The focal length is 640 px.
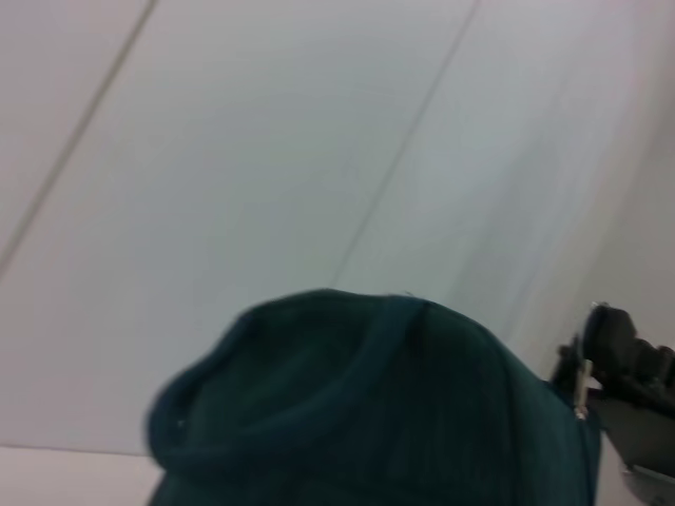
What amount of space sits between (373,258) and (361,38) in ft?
0.90

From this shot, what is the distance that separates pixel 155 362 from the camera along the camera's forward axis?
1.871 feet

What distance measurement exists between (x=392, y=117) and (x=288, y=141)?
0.522 feet

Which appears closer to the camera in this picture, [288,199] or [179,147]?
[179,147]

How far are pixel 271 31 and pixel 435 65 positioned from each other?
258mm

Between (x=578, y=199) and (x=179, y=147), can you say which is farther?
(x=578, y=199)

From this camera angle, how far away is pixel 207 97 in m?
0.50

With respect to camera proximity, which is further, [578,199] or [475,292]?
[578,199]

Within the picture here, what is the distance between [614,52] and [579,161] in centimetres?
19.9

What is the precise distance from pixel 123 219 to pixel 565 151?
0.87 meters

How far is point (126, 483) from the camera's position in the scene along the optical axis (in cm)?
52.8

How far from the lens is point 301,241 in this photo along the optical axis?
0.66 m

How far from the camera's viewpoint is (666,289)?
60.48 inches

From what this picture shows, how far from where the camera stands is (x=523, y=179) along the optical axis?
1.04 meters

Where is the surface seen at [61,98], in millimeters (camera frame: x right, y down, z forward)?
(-170, -100, 411)

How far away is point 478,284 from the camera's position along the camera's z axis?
3.501ft

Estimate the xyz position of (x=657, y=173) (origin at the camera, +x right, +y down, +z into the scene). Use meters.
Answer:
(0.795, -0.202, 1.581)

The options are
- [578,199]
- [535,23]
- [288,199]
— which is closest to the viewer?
[288,199]

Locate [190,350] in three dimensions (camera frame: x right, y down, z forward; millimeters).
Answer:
(-130, 88, 598)

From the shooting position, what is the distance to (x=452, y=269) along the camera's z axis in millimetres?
970

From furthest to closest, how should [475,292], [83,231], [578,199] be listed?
[578,199], [475,292], [83,231]

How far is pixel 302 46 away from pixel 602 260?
126.5 cm

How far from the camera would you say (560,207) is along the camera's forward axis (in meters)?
1.23
